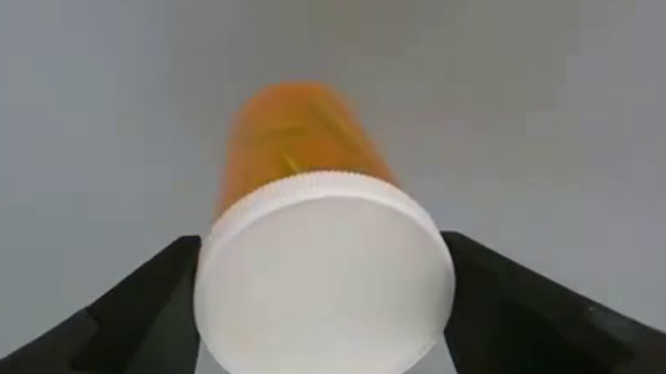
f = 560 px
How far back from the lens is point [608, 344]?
About 6.7 centimetres
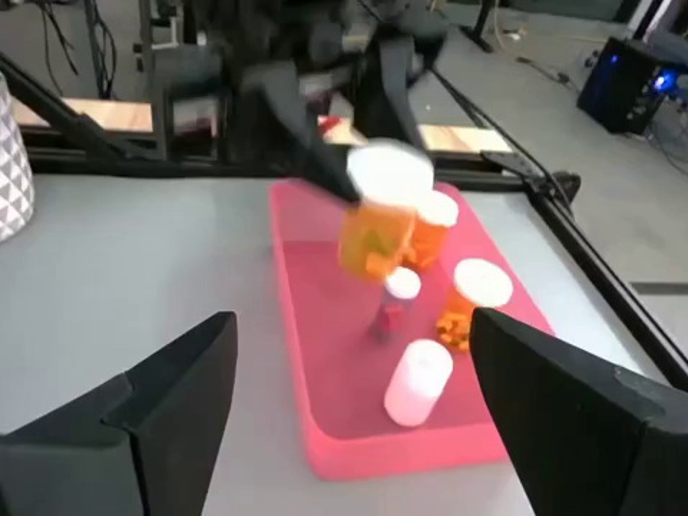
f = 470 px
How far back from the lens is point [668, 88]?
About 282.5 centimetres
